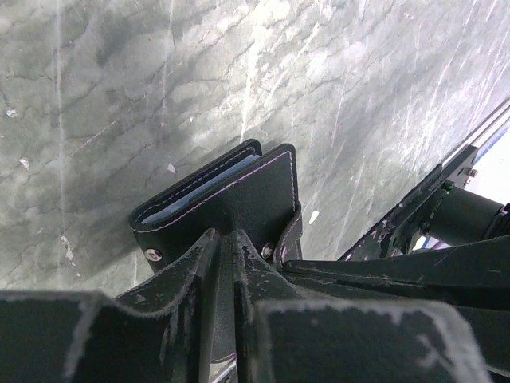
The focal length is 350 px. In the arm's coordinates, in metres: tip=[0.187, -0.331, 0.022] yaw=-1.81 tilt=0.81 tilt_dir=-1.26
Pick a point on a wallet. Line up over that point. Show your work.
Wallet: at (235, 195)
Where the gripper would land: (198, 216)
Offset right in the image: about 0.008 m
Offset up in the image: about 0.014 m
Image right, in the arm's axes = (cos(yaw), sin(yaw)) = (cos(-1.81), sin(-1.81)) = (-0.237, -0.972)
Image up, in the arm's axes = (-sin(yaw), cos(yaw)) = (0.972, -0.237)
Move = offset right * image right + offset up * image up = 0.008 * (-0.237, -0.972) + 0.014 * (0.972, -0.237) = (0.012, -0.011) m
Target = tip + move = (0.187, -0.331) + (0.012, -0.011) = (0.199, -0.342) m
Length of the move = sqrt(0.012^2 + (-0.011)^2) = 0.016 m
Lined up before the move (within 0.02 m)? 0.016 < 0.02, so yes
